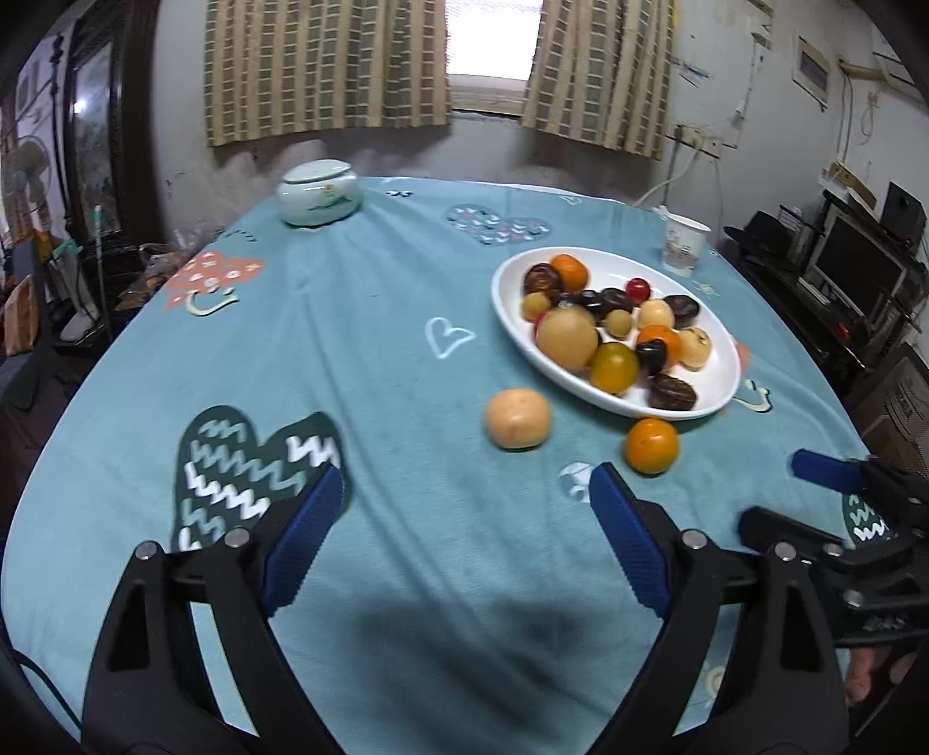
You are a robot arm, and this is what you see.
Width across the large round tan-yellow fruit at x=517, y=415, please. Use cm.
About 4.4 cm across.

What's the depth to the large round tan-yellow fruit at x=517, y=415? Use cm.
I'd say 22.2 cm.

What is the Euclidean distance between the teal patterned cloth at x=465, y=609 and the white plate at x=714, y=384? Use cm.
28.3 cm

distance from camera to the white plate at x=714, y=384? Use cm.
About 27.3 cm.

